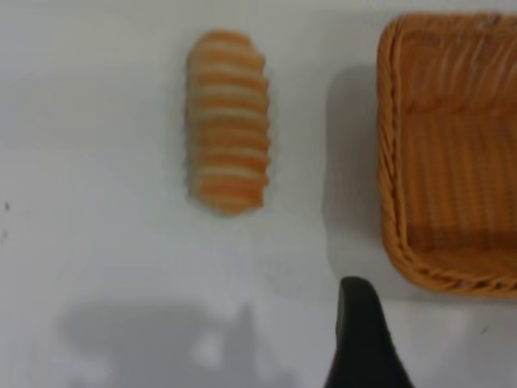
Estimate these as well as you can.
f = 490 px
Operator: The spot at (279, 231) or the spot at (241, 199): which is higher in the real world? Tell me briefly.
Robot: The spot at (241, 199) is higher.
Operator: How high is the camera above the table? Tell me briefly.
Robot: It's 37.0cm up.
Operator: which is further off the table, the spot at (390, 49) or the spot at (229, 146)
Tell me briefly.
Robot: The spot at (390, 49) is higher.
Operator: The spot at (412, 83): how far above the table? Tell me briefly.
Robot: Its height is 3.1cm.
